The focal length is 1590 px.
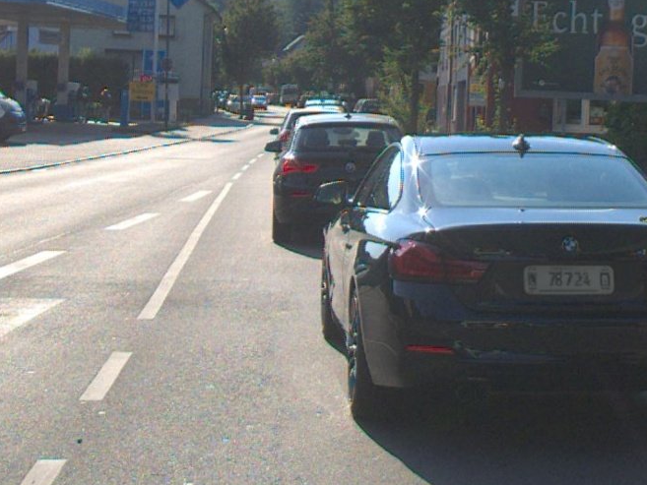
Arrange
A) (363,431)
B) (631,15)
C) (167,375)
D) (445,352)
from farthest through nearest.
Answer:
(631,15) > (167,375) > (363,431) > (445,352)

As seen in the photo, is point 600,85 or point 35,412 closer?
point 35,412

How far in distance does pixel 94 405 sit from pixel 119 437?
2.66 feet

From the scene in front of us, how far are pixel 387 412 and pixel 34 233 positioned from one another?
1228 cm

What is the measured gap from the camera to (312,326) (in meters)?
11.4

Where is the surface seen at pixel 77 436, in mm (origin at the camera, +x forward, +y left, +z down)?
(7556, 1156, 862)

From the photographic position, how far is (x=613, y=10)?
1214 inches

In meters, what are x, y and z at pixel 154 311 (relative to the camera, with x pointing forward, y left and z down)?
(12.14, 1.28, 0.50)

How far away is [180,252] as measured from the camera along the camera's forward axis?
16.8 m

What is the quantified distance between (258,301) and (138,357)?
117 inches

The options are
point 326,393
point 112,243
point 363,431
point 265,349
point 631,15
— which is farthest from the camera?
point 631,15

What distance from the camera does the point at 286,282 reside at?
1410 cm

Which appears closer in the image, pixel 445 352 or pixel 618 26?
pixel 445 352

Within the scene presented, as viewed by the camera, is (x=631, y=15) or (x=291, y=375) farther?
(x=631, y=15)

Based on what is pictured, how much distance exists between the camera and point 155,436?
24.9 feet

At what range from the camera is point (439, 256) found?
719 centimetres

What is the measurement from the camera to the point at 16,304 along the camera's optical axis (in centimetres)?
1261

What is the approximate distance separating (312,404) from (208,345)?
7.08ft

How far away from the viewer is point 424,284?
276 inches

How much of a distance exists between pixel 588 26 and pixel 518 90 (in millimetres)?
1808

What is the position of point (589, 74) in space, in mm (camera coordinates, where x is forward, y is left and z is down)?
(31012, -5209, -3133)

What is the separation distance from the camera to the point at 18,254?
16.8 meters

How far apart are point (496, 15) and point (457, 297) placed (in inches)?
965
